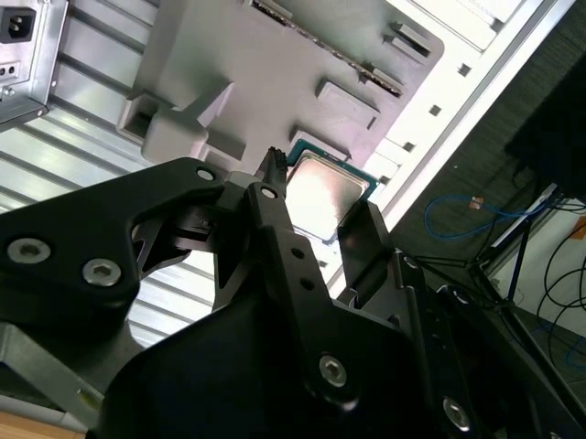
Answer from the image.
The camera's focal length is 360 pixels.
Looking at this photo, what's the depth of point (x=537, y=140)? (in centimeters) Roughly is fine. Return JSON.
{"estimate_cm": 115}

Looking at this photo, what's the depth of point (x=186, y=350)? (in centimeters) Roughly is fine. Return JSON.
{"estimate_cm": 6}

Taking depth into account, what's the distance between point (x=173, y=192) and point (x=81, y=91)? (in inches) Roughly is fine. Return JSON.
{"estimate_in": 12}

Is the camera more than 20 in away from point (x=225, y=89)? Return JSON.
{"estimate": false}

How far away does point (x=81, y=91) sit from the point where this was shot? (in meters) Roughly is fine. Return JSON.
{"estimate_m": 0.32}

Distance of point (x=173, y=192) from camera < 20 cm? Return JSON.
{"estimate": true}

